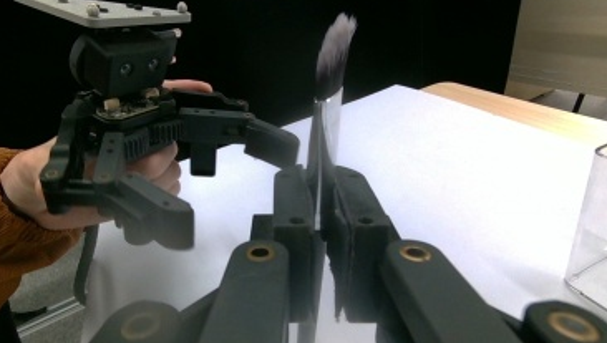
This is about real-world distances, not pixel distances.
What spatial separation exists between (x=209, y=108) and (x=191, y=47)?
633 mm

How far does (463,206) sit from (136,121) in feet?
0.914

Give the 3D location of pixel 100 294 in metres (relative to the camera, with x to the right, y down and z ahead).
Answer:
(-0.183, 0.111, 0.312)

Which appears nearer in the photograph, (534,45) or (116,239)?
(116,239)

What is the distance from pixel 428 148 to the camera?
42.6 centimetres

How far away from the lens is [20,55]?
64.3cm

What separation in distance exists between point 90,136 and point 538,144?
416 mm

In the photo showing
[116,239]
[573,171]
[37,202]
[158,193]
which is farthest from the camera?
[116,239]

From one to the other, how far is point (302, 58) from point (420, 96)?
44.9 centimetres

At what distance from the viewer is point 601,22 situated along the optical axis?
4.097 ft

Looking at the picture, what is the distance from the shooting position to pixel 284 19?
87.5cm

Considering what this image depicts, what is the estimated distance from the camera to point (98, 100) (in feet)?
0.661

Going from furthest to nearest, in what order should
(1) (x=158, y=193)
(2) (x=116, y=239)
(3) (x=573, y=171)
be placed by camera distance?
(2) (x=116, y=239) > (3) (x=573, y=171) > (1) (x=158, y=193)

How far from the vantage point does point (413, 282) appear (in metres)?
0.063

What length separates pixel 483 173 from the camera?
366 mm

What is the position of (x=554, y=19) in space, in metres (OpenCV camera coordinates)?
(0.915, -0.557, 1.360)

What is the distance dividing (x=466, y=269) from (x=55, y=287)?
1597 mm

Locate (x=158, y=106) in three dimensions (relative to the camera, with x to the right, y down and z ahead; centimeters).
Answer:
(-8.7, -3.9, 21.1)

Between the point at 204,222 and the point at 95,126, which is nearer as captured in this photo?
the point at 95,126

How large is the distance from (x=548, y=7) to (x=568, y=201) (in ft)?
4.580

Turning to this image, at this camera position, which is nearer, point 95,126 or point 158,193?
point 158,193

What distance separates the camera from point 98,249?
1.212ft

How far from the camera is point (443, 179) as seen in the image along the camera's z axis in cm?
37.0
